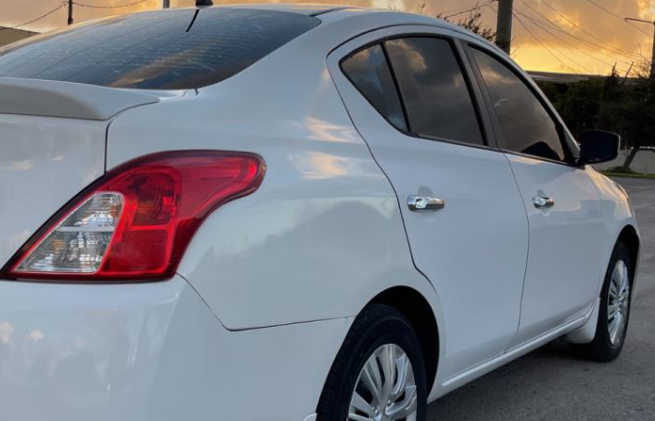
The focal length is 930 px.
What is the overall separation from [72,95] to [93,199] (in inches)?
10.3

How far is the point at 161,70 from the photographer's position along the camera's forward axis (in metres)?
2.85

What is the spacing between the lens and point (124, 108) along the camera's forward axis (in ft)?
7.52

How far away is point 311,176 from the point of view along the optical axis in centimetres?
263

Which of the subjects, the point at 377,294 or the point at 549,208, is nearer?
the point at 377,294

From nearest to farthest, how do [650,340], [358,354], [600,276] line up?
[358,354] → [600,276] → [650,340]

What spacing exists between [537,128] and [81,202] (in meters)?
2.86

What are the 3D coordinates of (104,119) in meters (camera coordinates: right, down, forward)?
(-0.55, -0.23, 2.24)

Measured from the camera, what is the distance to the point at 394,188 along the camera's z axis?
302 centimetres

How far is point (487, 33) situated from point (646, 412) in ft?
85.1

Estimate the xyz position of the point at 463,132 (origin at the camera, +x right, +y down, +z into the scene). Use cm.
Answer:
(53, -31, 374)

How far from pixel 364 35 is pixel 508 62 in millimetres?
1365

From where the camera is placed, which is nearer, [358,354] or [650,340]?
[358,354]

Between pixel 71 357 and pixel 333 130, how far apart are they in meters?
1.14

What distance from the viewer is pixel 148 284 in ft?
7.13

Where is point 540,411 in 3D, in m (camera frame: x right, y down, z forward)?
(1.00, 0.95, 4.54)

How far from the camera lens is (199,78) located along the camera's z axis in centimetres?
273

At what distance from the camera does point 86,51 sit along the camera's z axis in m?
3.21

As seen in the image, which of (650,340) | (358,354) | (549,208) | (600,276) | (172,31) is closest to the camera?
(358,354)

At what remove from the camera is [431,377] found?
337cm

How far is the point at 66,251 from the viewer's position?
2184 millimetres

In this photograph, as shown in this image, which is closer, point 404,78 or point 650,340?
point 404,78

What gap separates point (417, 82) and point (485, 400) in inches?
72.8
